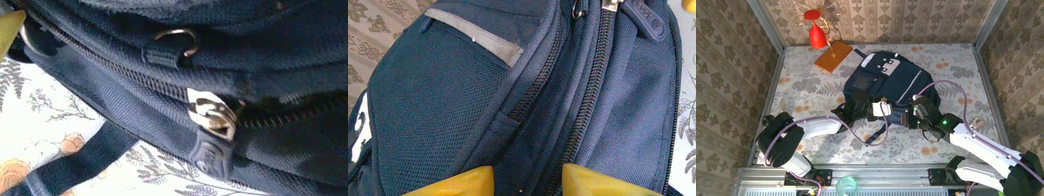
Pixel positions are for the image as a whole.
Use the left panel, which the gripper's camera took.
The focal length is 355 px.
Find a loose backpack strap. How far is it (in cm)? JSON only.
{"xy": [52, 179], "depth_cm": 22.9}
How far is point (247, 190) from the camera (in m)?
0.19
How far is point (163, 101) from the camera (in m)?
0.10
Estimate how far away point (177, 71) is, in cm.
8.8
